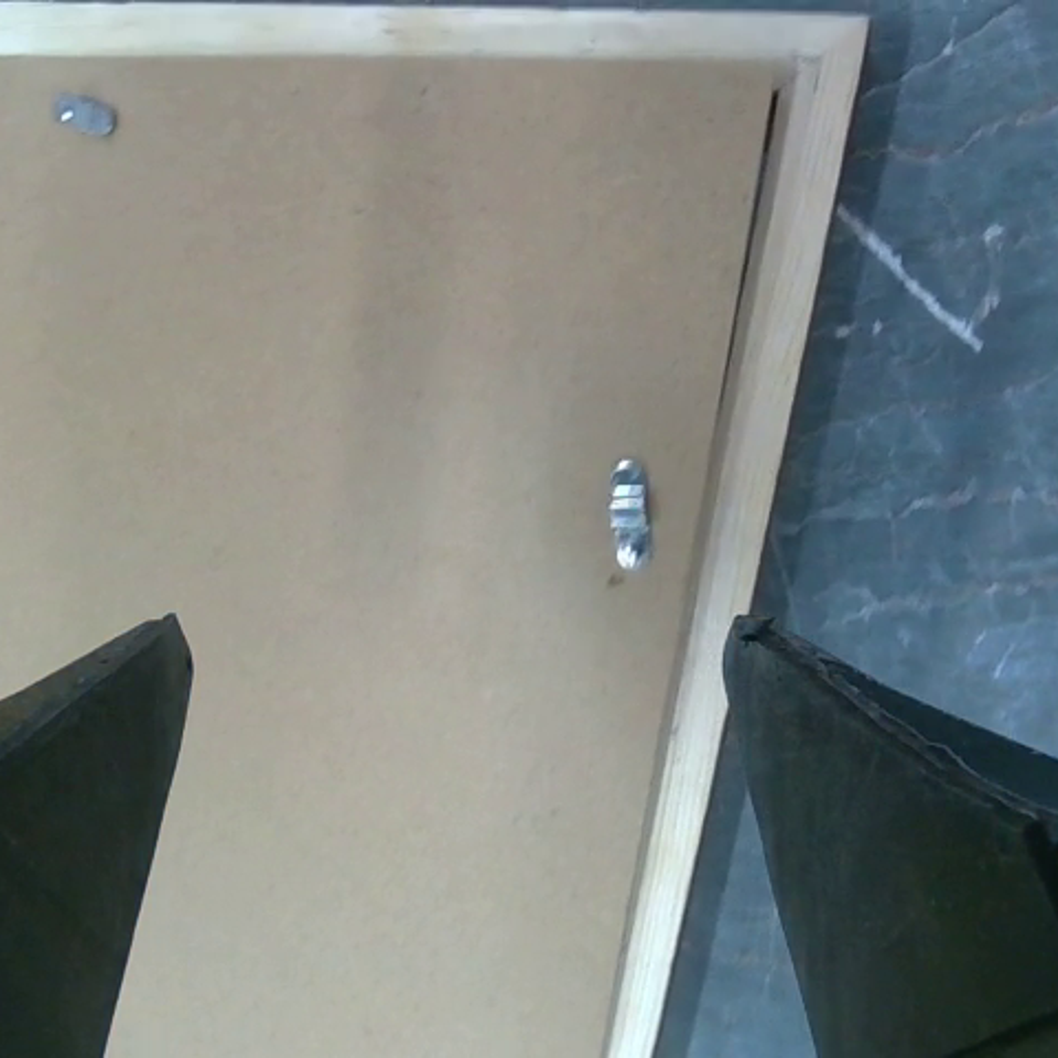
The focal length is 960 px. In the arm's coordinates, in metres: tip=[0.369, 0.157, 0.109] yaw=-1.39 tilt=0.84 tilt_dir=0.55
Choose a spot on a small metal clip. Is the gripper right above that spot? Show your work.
Small metal clip: at (629, 508)
Going straight down, the gripper lands at: (589, 563)
Gap right in the image ≈ 0.010 m
Gap up in the image ≈ 0.013 m
Image right, in the arm's axes = (cos(yaw), sin(yaw)) = (cos(-1.39), sin(-1.39)) = (0.180, -0.984)
Image up, in the arm's axes = (-sin(yaw), cos(yaw)) = (0.984, 0.180)
Move = gap right · image right + gap up · image up = 0.010 · (0.180, -0.984) + 0.013 · (0.984, 0.180) = (0.015, -0.007) m
Goal = tip + move = (0.369, 0.157) + (0.015, -0.007) = (0.384, 0.150) m
Length of the move = √(0.015² + (-0.007)²) = 0.017 m
Lined up (within 0.02 m)? 0.017 < 0.02, so yes
